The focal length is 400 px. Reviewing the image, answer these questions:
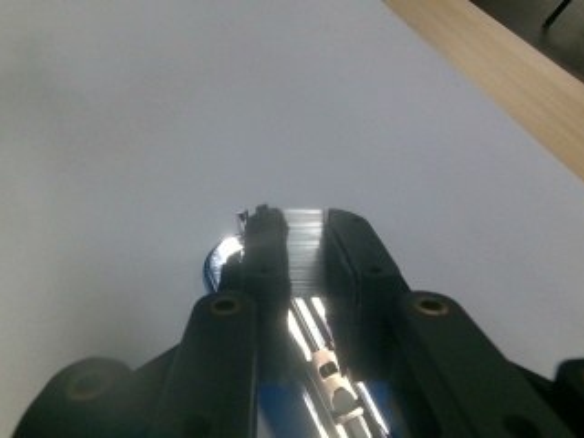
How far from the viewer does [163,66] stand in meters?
0.28

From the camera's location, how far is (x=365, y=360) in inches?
3.03

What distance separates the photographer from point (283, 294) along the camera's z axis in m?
0.08

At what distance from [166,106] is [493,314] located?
22.6 centimetres

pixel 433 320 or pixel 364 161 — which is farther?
pixel 364 161

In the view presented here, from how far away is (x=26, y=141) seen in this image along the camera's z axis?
9.53 inches

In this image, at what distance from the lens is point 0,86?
0.882 feet

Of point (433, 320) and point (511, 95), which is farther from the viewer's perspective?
point (511, 95)

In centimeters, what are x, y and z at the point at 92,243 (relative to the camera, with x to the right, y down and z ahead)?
(-10.7, 1.3, 20.5)

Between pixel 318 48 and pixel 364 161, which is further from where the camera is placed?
pixel 318 48

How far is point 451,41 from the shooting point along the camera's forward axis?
0.34 m

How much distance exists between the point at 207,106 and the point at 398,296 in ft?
0.73

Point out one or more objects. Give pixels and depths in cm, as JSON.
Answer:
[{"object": "blue stapler", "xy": [311, 364], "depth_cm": 14.4}]

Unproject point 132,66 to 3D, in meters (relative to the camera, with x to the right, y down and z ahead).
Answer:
(-0.117, -0.112, 0.282)

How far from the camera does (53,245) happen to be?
0.669ft

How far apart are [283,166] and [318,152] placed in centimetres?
2.4

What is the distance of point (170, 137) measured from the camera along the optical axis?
24.7 cm

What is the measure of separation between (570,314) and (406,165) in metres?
0.11
